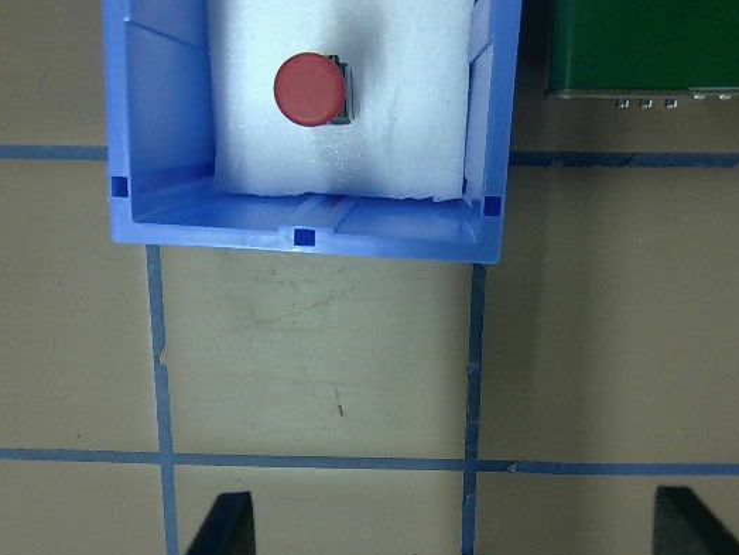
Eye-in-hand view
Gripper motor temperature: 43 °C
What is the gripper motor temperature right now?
The gripper motor temperature is 43 °C.
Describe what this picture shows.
A blue plastic bin lined with white foam holds a red push button, with part of a green object to its right, on a brown surface marked with a grid of blue tape.
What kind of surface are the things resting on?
A brown surface with blue tape lines
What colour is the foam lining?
White
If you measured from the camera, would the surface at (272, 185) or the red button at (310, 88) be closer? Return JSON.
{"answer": "red button at (310, 88)"}
